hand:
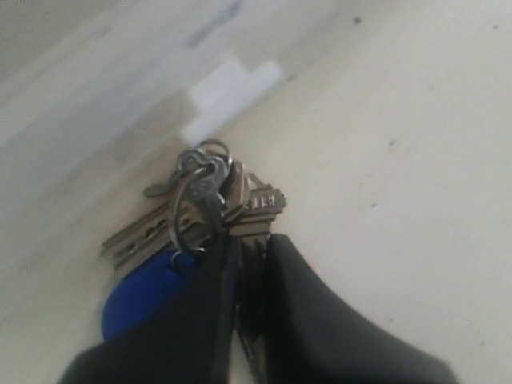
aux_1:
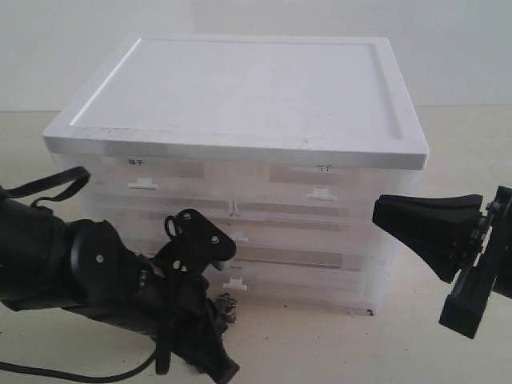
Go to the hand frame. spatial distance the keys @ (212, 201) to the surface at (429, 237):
0.072 m
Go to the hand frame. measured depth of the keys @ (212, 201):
0.118 m
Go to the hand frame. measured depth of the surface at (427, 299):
0.128 m
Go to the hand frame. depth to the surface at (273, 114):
0.133 m
